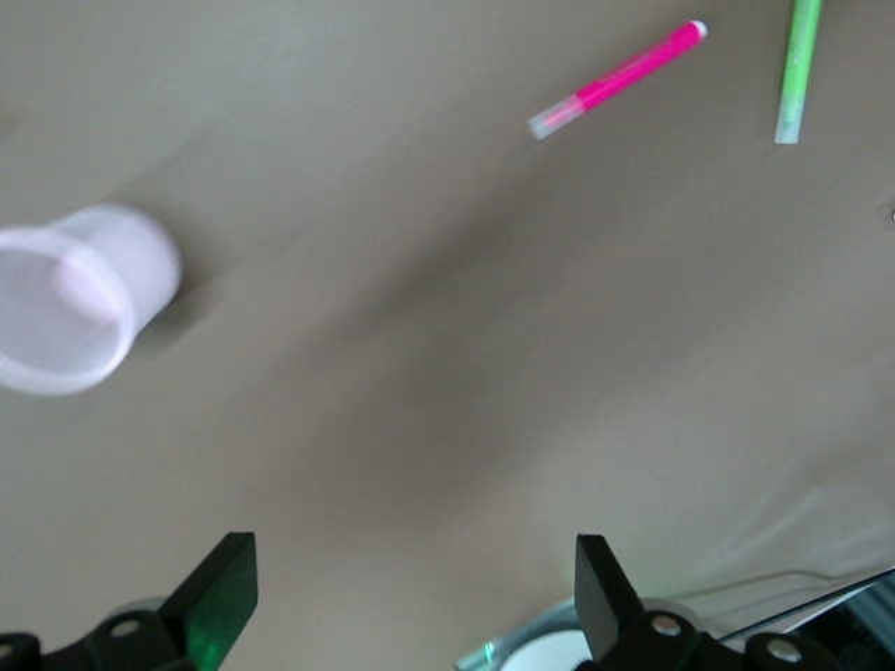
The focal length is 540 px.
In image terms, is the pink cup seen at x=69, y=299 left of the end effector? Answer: Yes
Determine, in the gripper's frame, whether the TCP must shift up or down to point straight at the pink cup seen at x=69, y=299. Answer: Up
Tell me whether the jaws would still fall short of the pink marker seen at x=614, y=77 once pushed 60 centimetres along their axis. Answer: No
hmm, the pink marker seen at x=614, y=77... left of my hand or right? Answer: Right
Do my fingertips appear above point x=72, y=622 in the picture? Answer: Yes
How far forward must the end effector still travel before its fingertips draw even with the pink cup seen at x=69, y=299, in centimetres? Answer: 21.3 centimetres
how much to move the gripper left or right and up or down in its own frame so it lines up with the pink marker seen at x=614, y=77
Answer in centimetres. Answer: 12.2 centimetres right / 22.5 centimetres up
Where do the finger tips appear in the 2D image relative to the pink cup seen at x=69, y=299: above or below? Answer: Below
